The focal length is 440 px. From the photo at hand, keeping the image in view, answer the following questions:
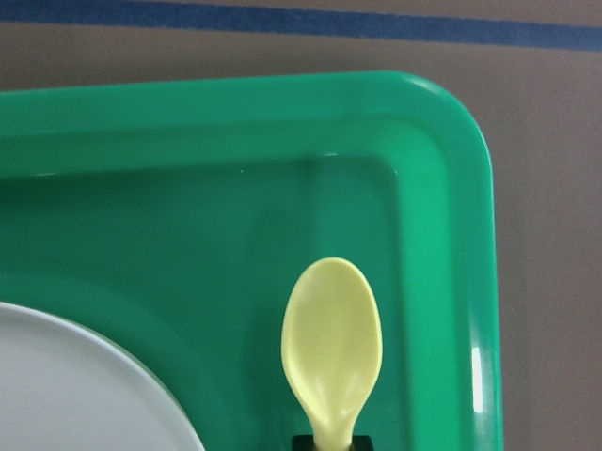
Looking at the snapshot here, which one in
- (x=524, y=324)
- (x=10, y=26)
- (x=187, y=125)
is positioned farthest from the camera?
(x=524, y=324)

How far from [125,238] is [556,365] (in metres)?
0.185

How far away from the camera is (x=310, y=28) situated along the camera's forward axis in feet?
0.556

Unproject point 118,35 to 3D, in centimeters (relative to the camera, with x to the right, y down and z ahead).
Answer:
(-6.9, -7.3, 16.5)

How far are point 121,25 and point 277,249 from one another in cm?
10.3

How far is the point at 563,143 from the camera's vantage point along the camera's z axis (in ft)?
0.588

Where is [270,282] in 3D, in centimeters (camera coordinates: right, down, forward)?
(-1.2, 2.2, 17.3)

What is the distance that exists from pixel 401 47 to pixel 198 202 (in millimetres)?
100

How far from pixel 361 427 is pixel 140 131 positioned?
14.1cm

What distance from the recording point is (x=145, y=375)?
0.151m

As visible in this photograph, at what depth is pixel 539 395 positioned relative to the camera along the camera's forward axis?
185mm

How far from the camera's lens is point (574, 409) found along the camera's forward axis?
0.187m

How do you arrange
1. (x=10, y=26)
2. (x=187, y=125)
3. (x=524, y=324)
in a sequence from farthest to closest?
(x=524, y=324), (x=10, y=26), (x=187, y=125)

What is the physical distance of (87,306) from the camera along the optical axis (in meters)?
0.169

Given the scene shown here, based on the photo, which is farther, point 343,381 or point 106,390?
point 106,390

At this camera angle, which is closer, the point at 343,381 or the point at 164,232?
the point at 343,381

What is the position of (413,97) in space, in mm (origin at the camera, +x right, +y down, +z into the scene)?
(37, -43, 143)

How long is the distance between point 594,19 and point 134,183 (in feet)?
0.642

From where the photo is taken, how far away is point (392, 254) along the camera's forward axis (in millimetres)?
176

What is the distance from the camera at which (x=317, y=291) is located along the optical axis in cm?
15.4

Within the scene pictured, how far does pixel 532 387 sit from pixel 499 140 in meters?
0.105

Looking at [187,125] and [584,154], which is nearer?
[187,125]

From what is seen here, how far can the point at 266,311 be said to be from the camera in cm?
17.4
